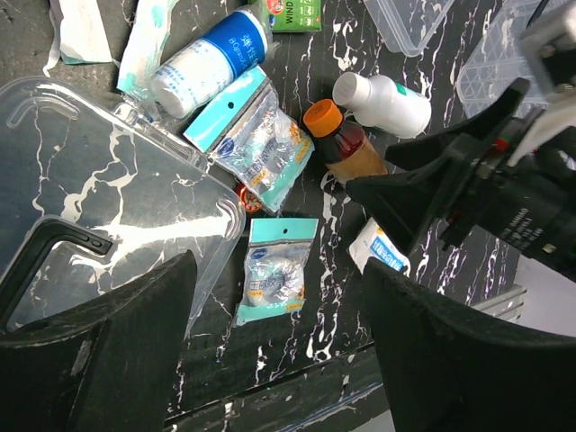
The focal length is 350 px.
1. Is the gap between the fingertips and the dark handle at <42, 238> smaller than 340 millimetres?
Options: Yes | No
Yes
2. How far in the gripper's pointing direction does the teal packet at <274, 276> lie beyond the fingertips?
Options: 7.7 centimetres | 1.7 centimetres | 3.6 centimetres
7.7 centimetres
